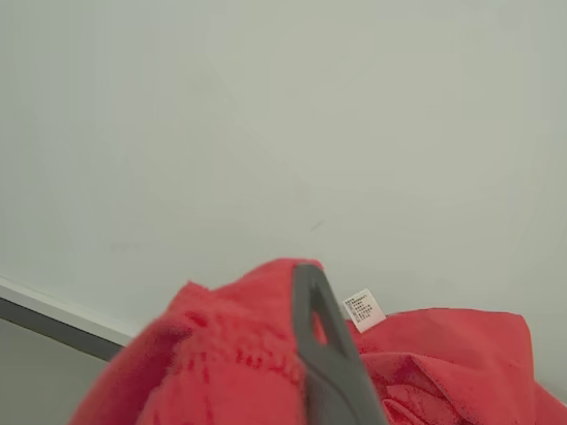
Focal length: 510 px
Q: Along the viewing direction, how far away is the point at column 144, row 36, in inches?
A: Somewhere near 23.4 in.
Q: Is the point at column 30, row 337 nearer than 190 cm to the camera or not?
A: Yes
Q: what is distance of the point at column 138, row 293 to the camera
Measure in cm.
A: That's 71.4 cm.
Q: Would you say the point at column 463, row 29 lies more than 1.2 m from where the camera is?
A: No
